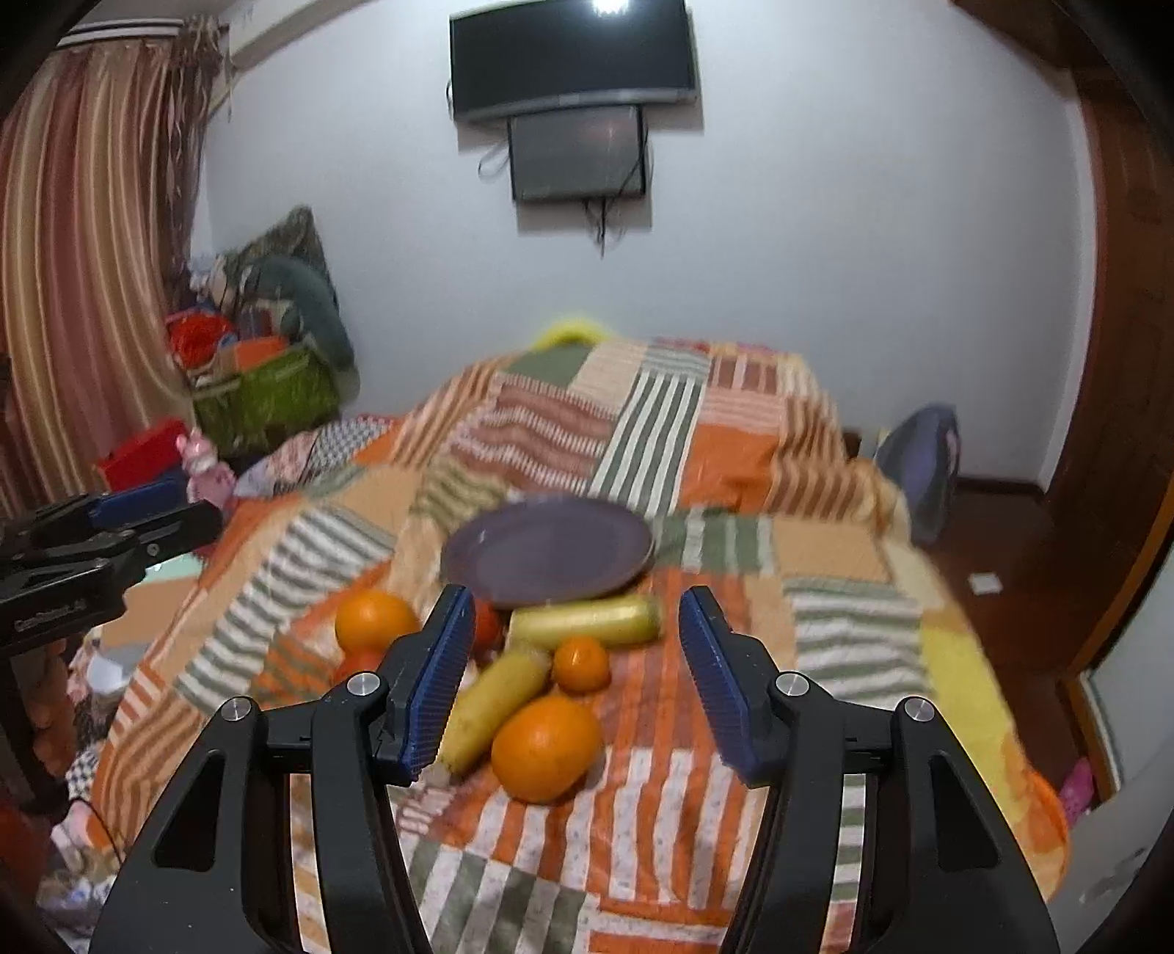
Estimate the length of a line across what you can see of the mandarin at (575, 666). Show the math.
True span ≈ 3.7 cm
Endpoints: (552, 666), (610, 666)
Span in the image = 610 - 552 = 58 px
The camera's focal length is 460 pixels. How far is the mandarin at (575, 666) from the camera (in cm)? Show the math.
Distance from the camera = focal length * true span / span in the image = 460 * 3.7 / 58 = 29.3 cm
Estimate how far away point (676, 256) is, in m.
1.209
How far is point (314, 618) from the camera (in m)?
0.337
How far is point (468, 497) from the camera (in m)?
0.496
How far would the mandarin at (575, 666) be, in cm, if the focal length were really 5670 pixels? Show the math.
Distance from the camera = focal length * true span / span in the image = 5670 * 3.7 / 58 = 361.7 cm
